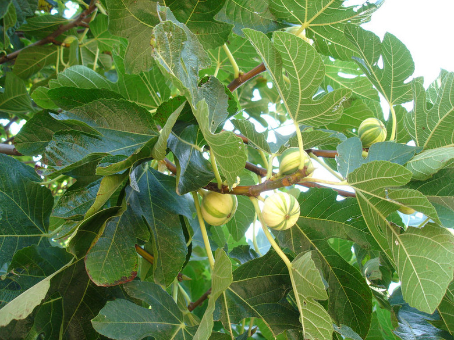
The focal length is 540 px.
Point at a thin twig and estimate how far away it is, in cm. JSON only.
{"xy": [245, 77], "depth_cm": 65.8}
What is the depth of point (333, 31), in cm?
63.4
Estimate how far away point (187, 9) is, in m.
0.577
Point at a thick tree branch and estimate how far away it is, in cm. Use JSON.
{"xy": [265, 184], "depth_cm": 50.3}
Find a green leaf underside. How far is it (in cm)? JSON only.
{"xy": [332, 263], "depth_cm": 58.3}
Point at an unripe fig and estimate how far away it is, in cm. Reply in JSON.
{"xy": [280, 211], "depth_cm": 50.6}
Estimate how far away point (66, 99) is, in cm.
53.1
